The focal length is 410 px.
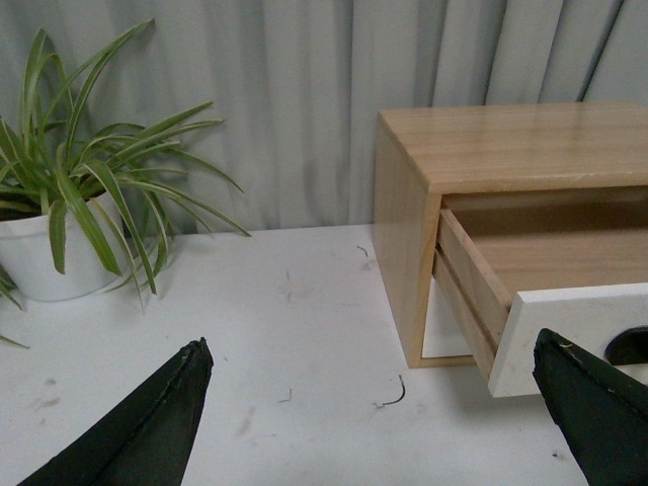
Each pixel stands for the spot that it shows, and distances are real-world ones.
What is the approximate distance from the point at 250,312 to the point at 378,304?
0.527 feet

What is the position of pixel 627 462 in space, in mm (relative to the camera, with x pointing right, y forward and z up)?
(57, 75, -40)

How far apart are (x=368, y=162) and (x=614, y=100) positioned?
0.340 m

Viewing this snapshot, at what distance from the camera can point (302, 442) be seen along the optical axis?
352 mm

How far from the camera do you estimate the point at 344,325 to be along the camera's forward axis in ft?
1.578

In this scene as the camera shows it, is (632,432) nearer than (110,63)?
Yes

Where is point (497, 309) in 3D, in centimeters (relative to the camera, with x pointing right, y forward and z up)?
(10.2, 23.6, -3.5)

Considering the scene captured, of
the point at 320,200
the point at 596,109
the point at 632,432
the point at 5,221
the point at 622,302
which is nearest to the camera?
the point at 632,432

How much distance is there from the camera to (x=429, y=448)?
0.345 meters

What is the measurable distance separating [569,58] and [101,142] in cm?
64.3

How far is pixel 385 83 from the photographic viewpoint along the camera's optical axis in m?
0.550

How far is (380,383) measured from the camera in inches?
15.96

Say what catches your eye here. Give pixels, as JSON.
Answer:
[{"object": "small bent wire scrap", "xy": [403, 391]}]

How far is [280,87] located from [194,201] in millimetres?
210

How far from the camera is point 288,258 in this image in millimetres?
606

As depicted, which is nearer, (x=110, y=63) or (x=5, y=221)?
(x=5, y=221)

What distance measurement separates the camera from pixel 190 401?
85mm

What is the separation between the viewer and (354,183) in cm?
63.4
